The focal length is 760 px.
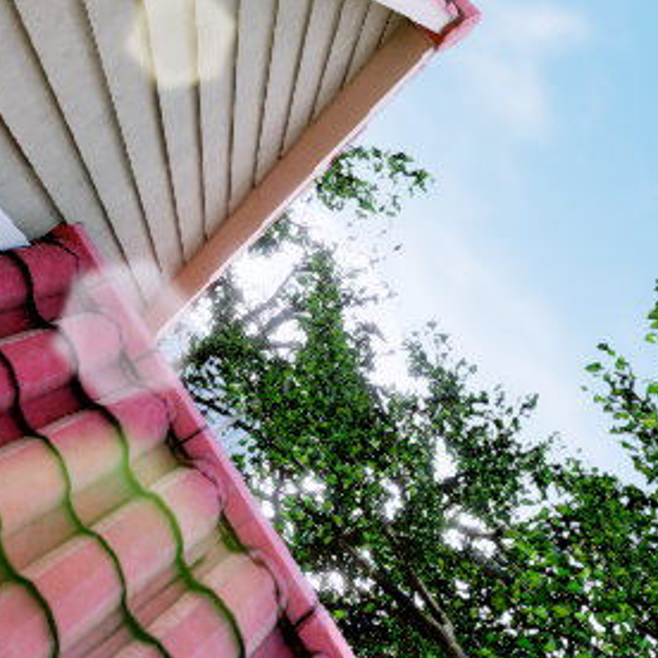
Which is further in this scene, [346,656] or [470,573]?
[470,573]

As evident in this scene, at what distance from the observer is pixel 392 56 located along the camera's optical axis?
532 cm

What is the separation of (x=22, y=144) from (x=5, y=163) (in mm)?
153

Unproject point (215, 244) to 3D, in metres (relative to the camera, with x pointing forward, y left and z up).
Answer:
(7.01, 1.05, 0.80)

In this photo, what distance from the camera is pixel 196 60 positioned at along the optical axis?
12.1ft

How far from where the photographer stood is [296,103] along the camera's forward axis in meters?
5.24

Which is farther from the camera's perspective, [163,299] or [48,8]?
[163,299]

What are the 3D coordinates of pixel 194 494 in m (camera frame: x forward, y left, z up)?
(4.17, 0.73, -0.82)

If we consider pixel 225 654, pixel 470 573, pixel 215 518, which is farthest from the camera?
pixel 470 573

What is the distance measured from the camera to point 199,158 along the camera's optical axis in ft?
16.4

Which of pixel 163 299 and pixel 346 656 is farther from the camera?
pixel 163 299

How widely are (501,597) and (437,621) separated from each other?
10.9 ft

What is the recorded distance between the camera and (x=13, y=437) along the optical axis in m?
3.60

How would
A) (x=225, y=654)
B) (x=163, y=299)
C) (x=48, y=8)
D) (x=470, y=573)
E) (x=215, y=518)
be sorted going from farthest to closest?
(x=470, y=573), (x=163, y=299), (x=215, y=518), (x=225, y=654), (x=48, y=8)

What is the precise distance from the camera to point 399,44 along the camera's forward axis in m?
5.25

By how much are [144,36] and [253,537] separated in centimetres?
266

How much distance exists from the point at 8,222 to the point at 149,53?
48.6 inches

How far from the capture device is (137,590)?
371cm

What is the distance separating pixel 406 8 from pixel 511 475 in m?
21.3

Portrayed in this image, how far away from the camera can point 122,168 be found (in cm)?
429

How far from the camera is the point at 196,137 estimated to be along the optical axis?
462 cm

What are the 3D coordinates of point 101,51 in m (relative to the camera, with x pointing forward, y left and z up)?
(2.99, 0.95, 1.18)

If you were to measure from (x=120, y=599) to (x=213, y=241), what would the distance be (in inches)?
155
